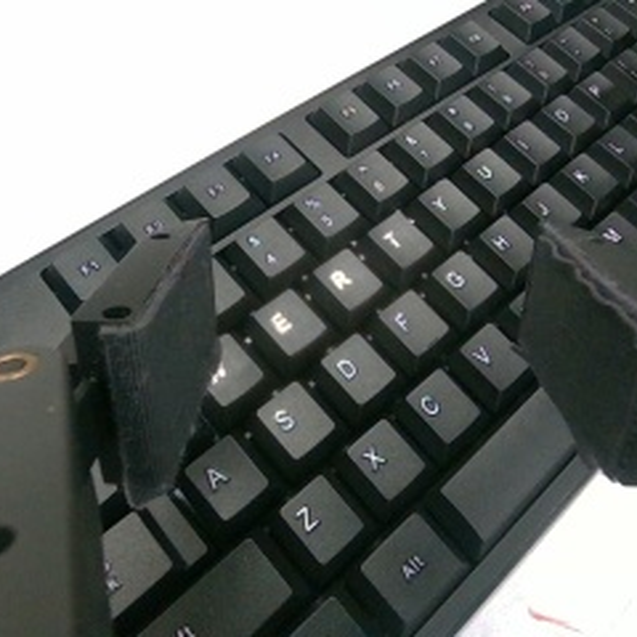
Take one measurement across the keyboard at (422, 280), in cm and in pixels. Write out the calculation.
True span ~ 13.1 cm
Opposite edges: (317, 97), (557, 517)
Span in pixels = sqrt((557 - 317)**2 + (517 - 97)**2) = 484 px
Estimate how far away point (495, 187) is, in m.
0.162
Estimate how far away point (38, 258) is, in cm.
13.9
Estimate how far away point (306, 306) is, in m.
0.139
